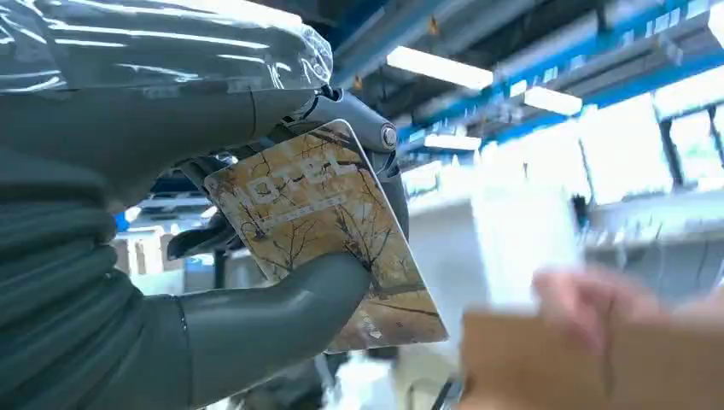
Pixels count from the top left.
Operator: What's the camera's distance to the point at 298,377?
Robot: 19.4 in
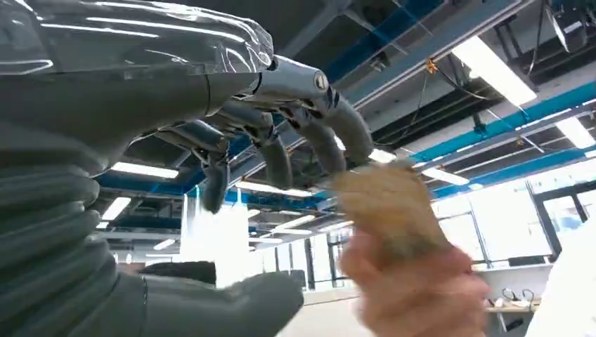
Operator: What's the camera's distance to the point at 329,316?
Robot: 16.1 in
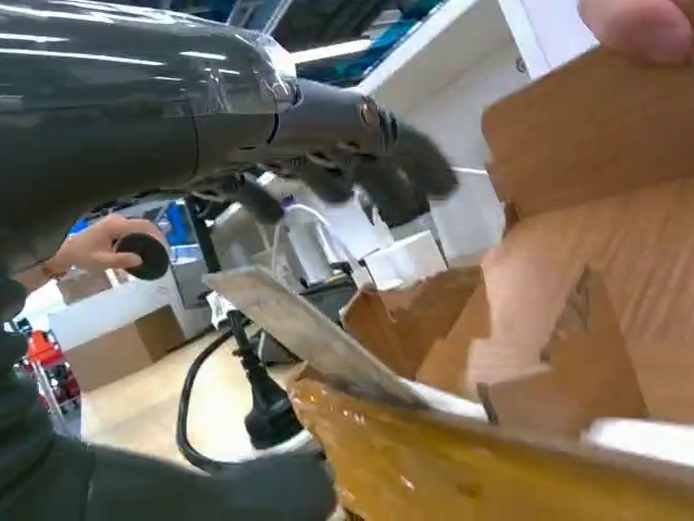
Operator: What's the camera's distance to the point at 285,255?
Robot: 47.0 in
